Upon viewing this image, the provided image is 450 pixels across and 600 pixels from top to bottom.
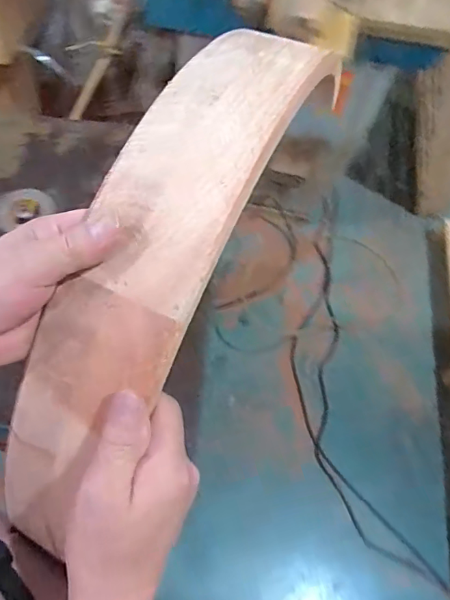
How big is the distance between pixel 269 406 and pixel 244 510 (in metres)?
0.301

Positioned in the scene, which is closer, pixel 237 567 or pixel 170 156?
pixel 170 156

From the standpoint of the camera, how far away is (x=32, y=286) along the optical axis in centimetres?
27.4

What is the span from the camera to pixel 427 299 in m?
1.732

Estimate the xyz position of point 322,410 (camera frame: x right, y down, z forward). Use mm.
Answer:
(285, 333, 1585)

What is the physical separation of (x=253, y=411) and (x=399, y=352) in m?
0.498

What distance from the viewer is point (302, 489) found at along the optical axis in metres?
1.439

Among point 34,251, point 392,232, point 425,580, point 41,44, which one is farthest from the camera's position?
point 392,232

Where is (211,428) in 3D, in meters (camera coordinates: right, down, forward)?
(-0.051, 0.390, 1.539)

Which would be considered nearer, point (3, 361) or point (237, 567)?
point (3, 361)

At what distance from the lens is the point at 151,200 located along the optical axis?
300 millimetres

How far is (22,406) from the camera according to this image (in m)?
0.312

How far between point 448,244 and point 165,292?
1.782m

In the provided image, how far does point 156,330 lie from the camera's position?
28.9 cm

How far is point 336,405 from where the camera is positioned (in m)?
1.588

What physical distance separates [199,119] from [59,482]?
259 millimetres

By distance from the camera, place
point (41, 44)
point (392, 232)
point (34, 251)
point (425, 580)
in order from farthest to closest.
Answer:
1. point (392, 232)
2. point (41, 44)
3. point (425, 580)
4. point (34, 251)

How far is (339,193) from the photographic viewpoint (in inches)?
76.72

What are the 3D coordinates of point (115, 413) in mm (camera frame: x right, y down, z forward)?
(-64, 64, 276)

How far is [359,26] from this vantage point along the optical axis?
1.016 m

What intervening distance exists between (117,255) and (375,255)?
1665 mm

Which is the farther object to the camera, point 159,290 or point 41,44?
point 41,44

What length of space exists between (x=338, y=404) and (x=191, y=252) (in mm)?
1391
